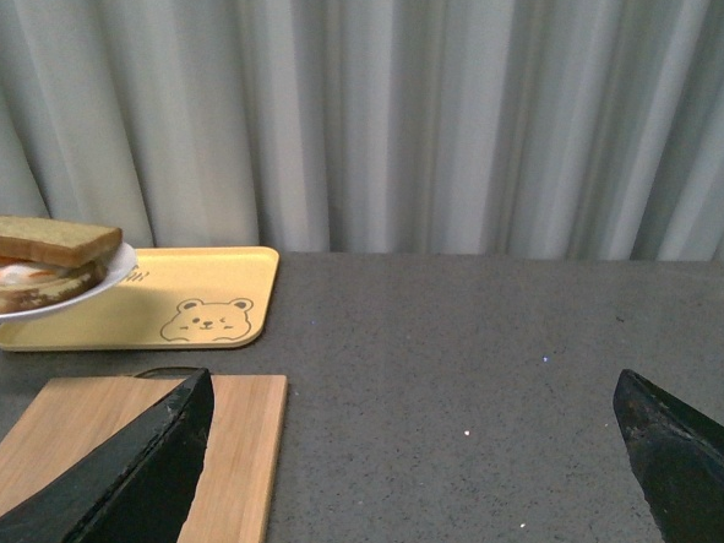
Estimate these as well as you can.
Query: Pixel [615, 533] and pixel [112, 422]: which one is nearer to the camera?
Result: pixel [615, 533]
Query: Would you say pixel [701, 443] or pixel [404, 235] is farther from the camera?
Result: pixel [404, 235]
Query: Estimate the camera's range to pixel [189, 227]. Measure in inches.
Result: 29.6
Query: What's the z-distance of pixel [425, 88] from the camera in inches?
Result: 26.7
Query: Say the depth of pixel [583, 49]. Measure in inches.
Result: 24.0
